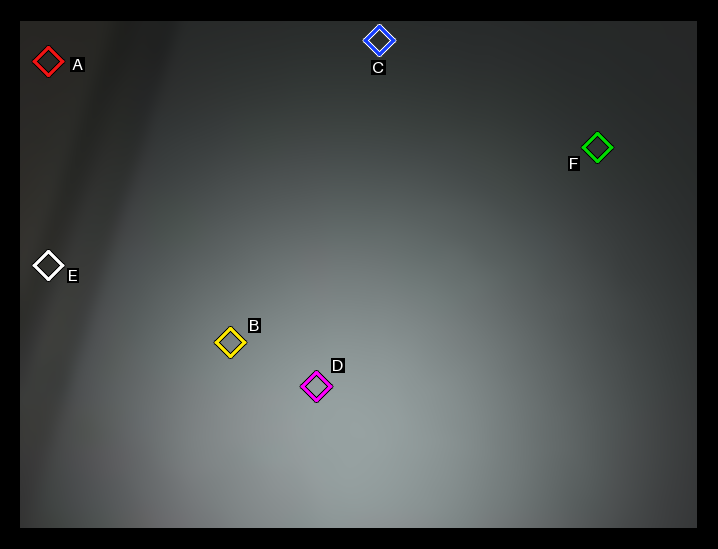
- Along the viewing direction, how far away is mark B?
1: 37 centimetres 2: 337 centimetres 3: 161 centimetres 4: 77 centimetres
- 1
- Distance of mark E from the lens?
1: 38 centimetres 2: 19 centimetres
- 1
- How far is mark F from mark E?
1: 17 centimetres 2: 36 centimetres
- 1
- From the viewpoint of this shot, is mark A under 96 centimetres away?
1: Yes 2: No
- 1
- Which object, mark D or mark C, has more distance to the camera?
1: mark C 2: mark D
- 1
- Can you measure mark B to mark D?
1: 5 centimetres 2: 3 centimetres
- 2
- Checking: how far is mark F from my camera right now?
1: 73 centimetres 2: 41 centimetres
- 2
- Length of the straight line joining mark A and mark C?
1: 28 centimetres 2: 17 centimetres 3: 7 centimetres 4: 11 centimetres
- 4
